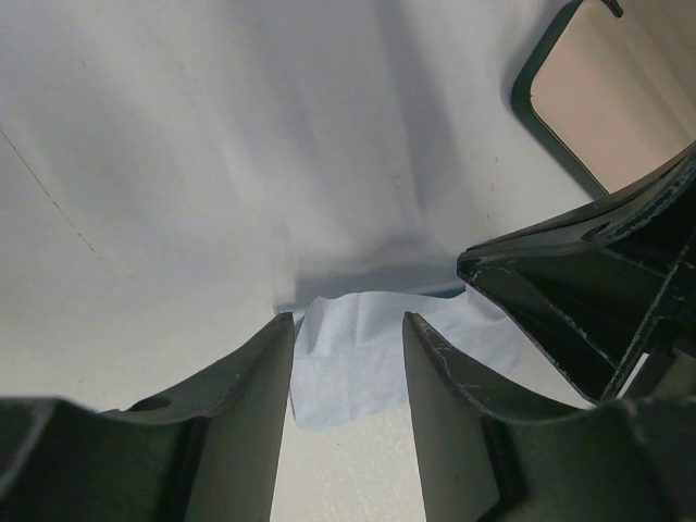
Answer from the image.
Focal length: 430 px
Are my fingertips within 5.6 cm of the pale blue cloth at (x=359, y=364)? no
